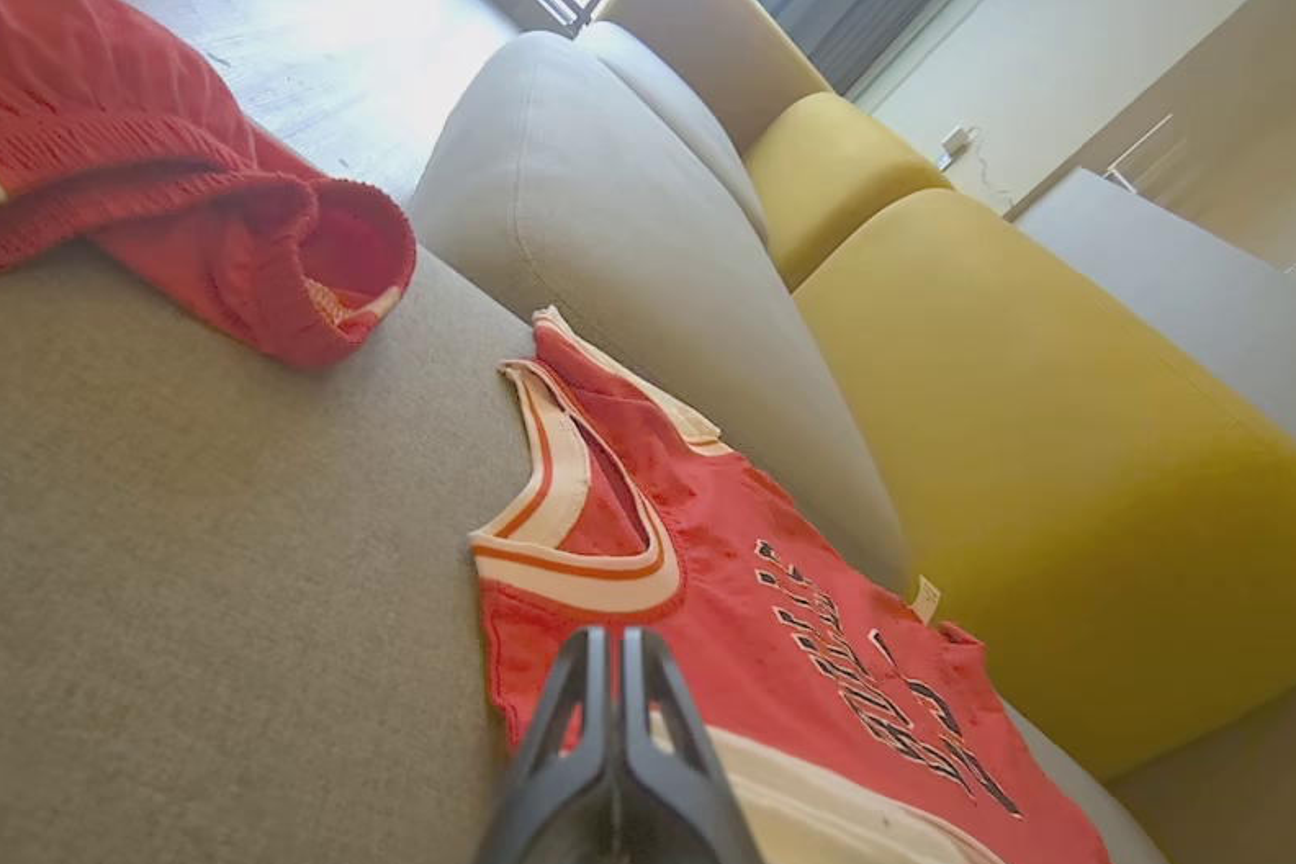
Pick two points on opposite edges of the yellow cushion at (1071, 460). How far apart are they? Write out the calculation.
Real size ≈ 34.8 cm
Endpoints: (929, 575), (1195, 362)
Apparent size = √((1195 − 929)² + (575 − 362)²) = 341 px
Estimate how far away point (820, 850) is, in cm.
18.6
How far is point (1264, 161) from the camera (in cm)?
153.1
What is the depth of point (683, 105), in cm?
187.9
